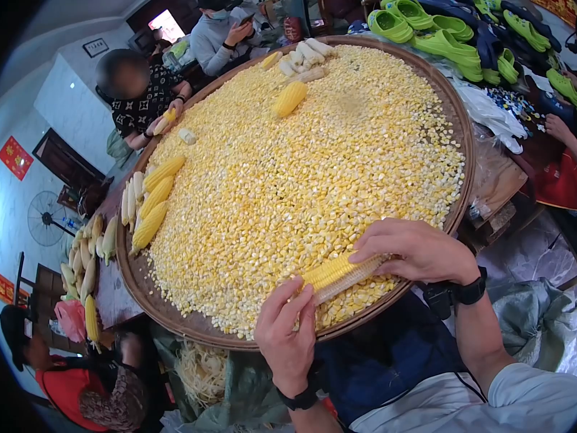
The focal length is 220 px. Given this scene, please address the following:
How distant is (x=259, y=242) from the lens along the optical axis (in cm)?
45.5

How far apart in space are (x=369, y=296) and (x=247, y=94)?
0.81 metres

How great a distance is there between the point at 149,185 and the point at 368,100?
74.8 cm

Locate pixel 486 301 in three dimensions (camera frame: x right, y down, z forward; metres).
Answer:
(0.276, 0.125, 0.201)

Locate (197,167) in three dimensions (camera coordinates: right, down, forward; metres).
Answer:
(-0.304, -0.157, 0.677)

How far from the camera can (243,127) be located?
66.9 cm

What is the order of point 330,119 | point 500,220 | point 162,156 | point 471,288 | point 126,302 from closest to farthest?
point 471,288 < point 500,220 < point 330,119 < point 126,302 < point 162,156

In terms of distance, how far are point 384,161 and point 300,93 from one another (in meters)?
0.36

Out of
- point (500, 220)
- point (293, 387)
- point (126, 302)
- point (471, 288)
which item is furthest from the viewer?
point (126, 302)

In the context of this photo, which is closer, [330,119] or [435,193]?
[435,193]

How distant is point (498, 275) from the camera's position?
627mm

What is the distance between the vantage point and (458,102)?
1.123 ft

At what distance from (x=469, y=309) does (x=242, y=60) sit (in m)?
1.41

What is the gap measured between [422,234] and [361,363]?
40.4 cm

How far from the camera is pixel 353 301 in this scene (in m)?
0.32

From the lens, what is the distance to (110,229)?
76.0 centimetres

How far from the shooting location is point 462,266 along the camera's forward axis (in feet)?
0.67

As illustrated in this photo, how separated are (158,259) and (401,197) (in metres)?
0.66

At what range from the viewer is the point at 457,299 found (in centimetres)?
22.5

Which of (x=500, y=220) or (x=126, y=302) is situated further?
(x=126, y=302)

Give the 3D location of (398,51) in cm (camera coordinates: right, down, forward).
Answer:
(35.5, -56.1, 52.3)

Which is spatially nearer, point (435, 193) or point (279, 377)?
point (279, 377)

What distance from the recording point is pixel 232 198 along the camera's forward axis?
0.54 meters
